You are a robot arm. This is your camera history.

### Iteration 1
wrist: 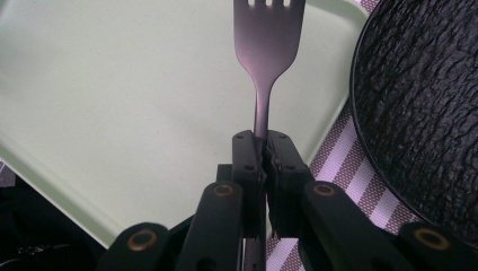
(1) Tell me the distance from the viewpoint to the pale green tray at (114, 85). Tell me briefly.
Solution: About 23.7 cm from the camera.

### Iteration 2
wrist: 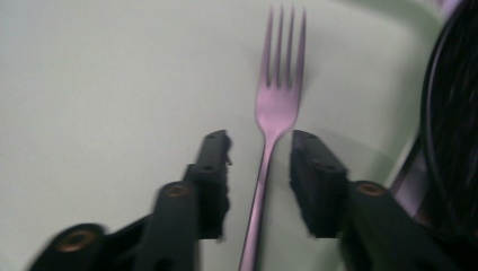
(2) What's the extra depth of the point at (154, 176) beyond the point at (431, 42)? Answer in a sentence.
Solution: That's about 3.3 cm.
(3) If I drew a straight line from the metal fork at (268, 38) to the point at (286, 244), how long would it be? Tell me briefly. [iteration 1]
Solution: Estimated: 15.6 cm.
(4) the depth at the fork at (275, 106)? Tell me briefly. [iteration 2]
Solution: 14.0 cm or so.

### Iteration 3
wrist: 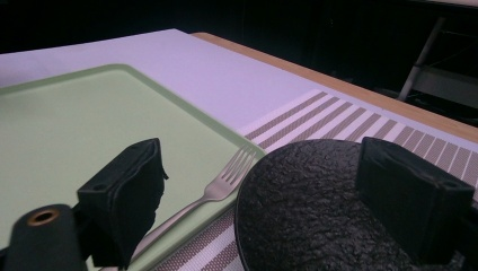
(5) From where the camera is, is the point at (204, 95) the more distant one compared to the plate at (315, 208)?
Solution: Yep
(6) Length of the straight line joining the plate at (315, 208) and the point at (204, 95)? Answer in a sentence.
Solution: It's about 25.4 cm.
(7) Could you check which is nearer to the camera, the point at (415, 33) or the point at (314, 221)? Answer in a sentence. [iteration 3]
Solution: That's the point at (314, 221).
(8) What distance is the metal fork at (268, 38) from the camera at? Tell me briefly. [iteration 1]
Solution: About 9.5 cm.
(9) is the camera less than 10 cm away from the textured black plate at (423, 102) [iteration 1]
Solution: Nope
